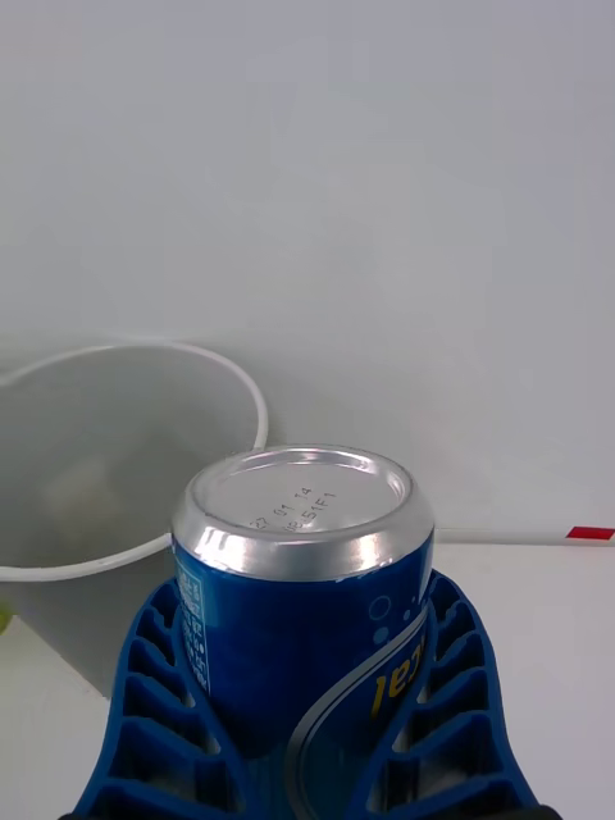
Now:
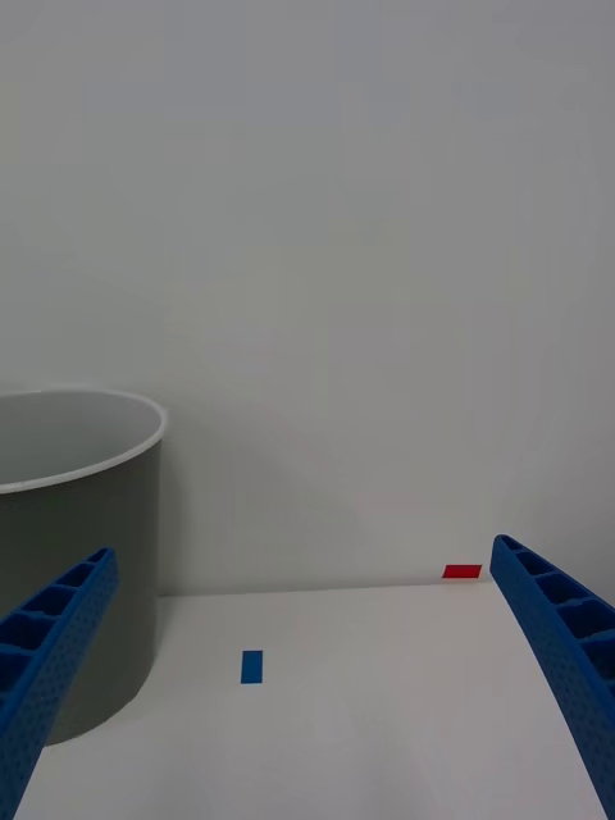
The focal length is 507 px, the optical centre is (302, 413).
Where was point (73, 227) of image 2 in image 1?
[127, 134]
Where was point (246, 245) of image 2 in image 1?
[375, 151]
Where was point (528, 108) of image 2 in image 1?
out of view
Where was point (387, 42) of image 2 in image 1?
out of view
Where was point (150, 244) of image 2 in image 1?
[235, 154]
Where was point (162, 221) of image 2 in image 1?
[250, 118]
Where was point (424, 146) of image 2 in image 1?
out of view
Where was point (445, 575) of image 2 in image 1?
[572, 535]
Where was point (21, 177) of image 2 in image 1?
[43, 58]
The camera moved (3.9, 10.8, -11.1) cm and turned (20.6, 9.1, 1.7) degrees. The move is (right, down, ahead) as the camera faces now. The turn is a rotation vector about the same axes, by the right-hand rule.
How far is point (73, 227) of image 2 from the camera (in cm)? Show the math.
Match in image 1: (127, 134)
Lens distortion: small
Corrected for the turn = (127, 134) rotated by (-20.6, -9.1, -1.7) degrees = (53, 335)
Parallax in y = 335 - 227 = 108 px
Pixels from centre = 335 - 413 = -78 px
Depth = (focal length * move down - pixels from centre * move ahead) / parallax = (507 * 10.8 - (-78) * (-11.1)) / 108 = (5475.6 - 865.8) / 108 = 4609.8 / 108 = 42.7 cm
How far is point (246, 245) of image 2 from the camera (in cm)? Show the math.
Match in image 1: (375, 151)
Lens distortion: small
Corrected for the turn = (375, 151) rotated by (-20.6, -9.1, -1.7) degrees = (285, 354)
Parallax in y = 354 - 245 = 109 px
Pixels from centre = 354 - 413 = -59 px
Depth = (focal length * move down - pixels from centre * move ahead) / parallax = (507 * 10.8 - (-59) * (-11.1)) / 109 = (5475.6 - 654.9) / 109 = 4820.7 / 109 = 44.2 cm
